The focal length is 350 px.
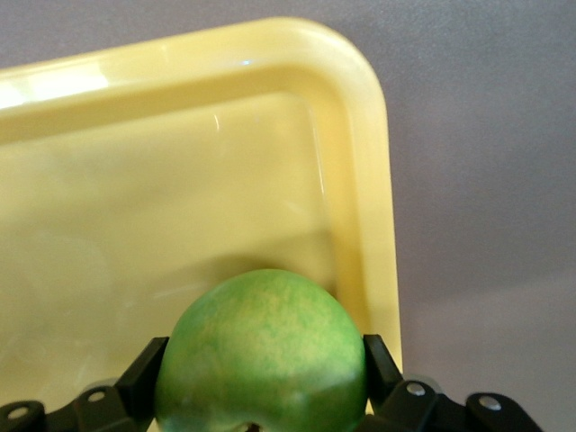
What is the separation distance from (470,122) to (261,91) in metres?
0.094

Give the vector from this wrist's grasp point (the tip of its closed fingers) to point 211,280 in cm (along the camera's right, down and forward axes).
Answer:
(-2.8, -2.9, 0.9)

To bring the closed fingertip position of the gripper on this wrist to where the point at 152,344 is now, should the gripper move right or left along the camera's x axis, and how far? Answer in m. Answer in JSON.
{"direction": "left", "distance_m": 0.045}

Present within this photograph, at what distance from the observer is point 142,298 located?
17.5 centimetres

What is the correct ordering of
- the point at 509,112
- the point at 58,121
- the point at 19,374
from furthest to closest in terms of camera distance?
the point at 19,374 → the point at 509,112 → the point at 58,121

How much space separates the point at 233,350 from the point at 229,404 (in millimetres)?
16

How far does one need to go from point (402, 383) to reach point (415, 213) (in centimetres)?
8.6

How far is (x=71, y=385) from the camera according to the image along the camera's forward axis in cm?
19.5

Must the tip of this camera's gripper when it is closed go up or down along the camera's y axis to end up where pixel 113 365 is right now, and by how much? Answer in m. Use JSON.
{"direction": "down", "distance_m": 0.022}

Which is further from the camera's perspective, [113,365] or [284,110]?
[113,365]

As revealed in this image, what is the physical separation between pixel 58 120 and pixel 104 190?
0.033 meters

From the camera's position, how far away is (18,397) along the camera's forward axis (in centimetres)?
19.4

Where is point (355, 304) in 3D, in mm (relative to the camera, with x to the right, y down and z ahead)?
(30, 41, 162)

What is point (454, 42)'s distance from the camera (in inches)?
5.63

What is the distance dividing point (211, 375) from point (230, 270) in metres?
0.067

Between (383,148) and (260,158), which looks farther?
(260,158)

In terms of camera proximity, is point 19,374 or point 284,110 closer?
point 284,110

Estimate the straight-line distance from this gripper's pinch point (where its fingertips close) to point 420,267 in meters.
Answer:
0.088

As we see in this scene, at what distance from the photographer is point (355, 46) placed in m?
0.141

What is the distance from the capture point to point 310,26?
0.368 feet

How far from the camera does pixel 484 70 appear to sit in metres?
0.148

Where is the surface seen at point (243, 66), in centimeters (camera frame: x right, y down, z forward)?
(-1.6, -5.1, 11.6)

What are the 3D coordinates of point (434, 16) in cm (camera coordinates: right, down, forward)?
(5.8, -8.1, 13.9)

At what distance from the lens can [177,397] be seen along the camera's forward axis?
0.111 meters

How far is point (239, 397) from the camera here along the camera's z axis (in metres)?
0.106

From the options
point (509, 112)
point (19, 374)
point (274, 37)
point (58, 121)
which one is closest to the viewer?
point (274, 37)

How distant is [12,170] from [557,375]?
319mm
